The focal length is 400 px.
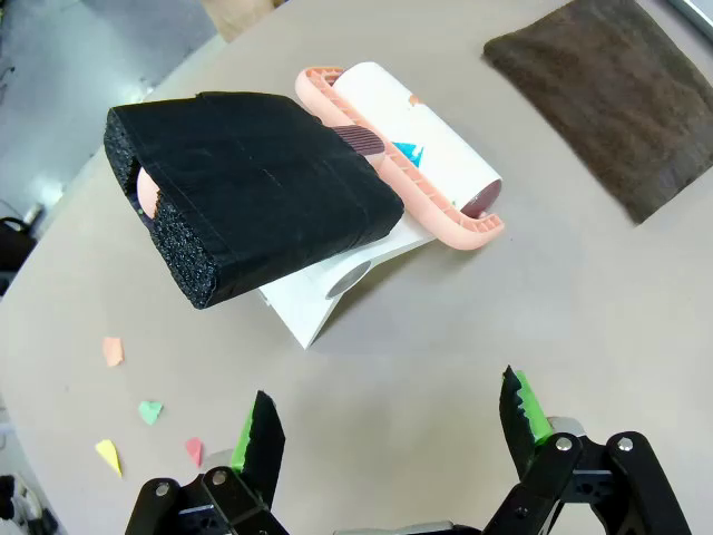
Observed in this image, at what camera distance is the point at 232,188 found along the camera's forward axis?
4.42 inches

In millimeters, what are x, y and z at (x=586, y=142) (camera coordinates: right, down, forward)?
(147, -96, 226)

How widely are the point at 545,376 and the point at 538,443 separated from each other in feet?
0.477

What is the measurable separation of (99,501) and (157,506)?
0.281m

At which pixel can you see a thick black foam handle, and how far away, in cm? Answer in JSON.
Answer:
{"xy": [250, 201], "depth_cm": 11.3}

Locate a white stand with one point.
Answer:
(333, 293)

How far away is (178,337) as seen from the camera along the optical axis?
26.1 centimetres

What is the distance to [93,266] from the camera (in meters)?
0.279

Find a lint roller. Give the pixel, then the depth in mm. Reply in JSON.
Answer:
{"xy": [417, 151], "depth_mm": 179}

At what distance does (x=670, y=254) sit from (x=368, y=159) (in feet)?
0.707

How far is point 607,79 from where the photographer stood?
8.88 inches

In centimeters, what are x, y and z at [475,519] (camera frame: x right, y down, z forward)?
(7.0, 14.7, 22.0)

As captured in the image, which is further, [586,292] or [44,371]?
[44,371]

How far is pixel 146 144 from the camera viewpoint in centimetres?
10.5

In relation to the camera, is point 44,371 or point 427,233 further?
point 44,371

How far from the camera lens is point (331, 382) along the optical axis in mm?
242

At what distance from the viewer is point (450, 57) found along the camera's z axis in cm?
25.4

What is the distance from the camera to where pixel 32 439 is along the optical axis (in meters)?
0.277

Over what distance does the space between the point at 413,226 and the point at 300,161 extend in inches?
2.44

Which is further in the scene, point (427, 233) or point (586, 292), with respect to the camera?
point (586, 292)
